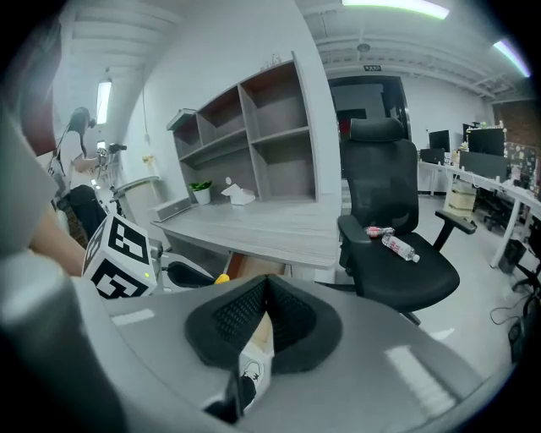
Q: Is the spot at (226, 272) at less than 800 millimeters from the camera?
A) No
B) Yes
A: B) Yes
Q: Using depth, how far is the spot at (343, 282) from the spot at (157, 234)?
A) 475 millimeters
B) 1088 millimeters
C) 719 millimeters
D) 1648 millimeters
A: D) 1648 millimeters
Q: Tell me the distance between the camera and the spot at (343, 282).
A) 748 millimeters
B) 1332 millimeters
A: A) 748 millimeters
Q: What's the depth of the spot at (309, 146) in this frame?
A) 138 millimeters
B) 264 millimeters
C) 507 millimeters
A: C) 507 millimeters
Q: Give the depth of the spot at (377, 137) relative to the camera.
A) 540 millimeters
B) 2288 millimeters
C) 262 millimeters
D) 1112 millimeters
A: A) 540 millimeters
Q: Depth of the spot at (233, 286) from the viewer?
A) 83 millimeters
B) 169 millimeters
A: A) 83 millimeters
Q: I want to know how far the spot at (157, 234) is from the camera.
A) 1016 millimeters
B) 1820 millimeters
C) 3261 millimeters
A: A) 1016 millimeters
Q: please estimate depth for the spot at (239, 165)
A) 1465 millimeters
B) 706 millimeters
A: B) 706 millimeters
